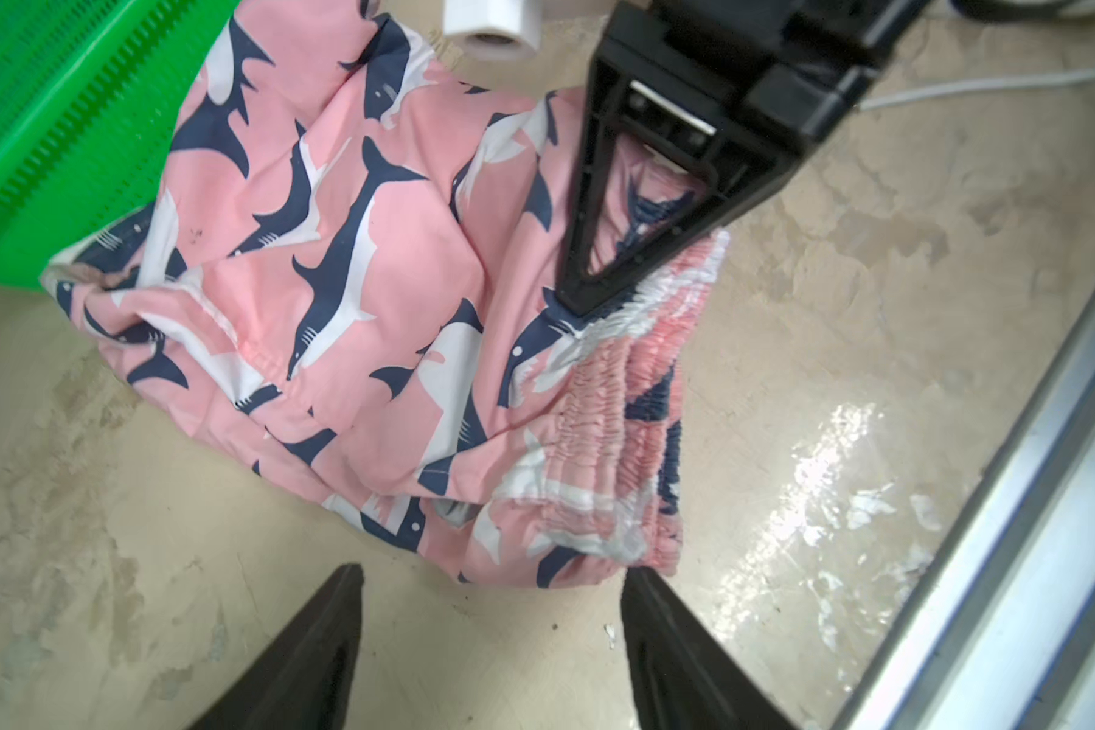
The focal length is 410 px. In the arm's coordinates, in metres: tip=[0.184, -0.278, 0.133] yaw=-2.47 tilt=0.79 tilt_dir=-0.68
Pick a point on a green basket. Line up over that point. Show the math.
Green basket: pixel (60, 79)
Going straight down, the gripper lands at: (533, 555)
Offset right in the picture ≈ -0.267 m
Offset up in the picture ≈ 0.233 m
Picture right, in the arm's axes = (cos(yaw), sin(yaw)) = (cos(-2.47), sin(-2.47)) = (-0.783, -0.622)
Picture up, in the arm's axes = (-sin(yaw), cos(yaw)) = (0.622, -0.783)
Move = offset right × picture right + offset up × picture up = -0.267 × (-0.783, -0.622) + 0.233 × (0.622, -0.783) = (0.354, -0.016) m
Target = tip + move = (0.184, -0.278) + (0.354, -0.016) = (0.538, -0.294) m
Distance to move = √(0.354² + (-0.016)²) = 0.354 m
Lined up to begin with (within 0.02 m)? 0.354 ≥ 0.02, so no
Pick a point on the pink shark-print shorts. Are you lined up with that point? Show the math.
Pink shark-print shorts: pixel (319, 302)
Going straight down, the gripper lands at: (533, 555)
Offset right in the picture ≈ -0.136 m
Offset up in the picture ≈ 0.122 m
Picture right, in the arm's axes = (cos(yaw), sin(yaw)) = (cos(-2.47), sin(-2.47)) = (-0.783, -0.622)
Picture up, in the arm's axes = (-sin(yaw), cos(yaw)) = (0.622, -0.783)
Move = offset right × picture right + offset up × picture up = -0.136 × (-0.783, -0.622) + 0.122 × (0.622, -0.783) = (0.182, -0.011) m
Target = tip + move = (0.184, -0.278) + (0.182, -0.011) = (0.366, -0.289) m
Distance to move = √(0.182² + (-0.011)²) = 0.182 m
Lined up (within 0.02 m)? 0.182 ≥ 0.02, so no
